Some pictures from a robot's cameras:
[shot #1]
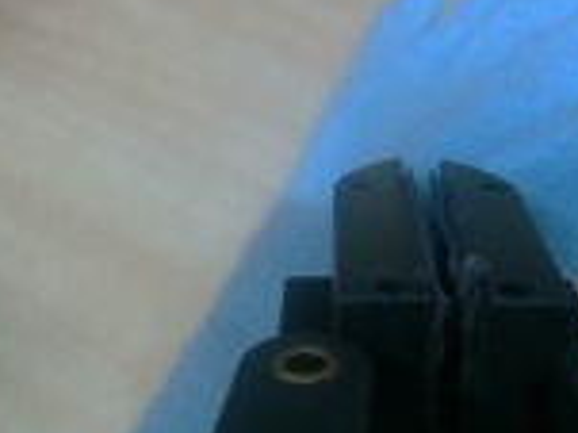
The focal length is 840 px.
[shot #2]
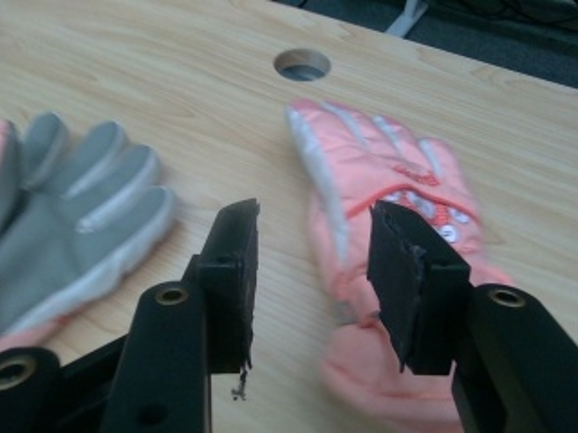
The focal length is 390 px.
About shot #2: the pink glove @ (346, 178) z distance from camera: 8 inches.
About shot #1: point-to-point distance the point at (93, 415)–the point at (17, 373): 1 inch.
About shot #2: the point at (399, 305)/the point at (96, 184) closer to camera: The point at (399, 305).
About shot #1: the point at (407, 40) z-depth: 9 inches.
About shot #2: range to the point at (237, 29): 15 inches.
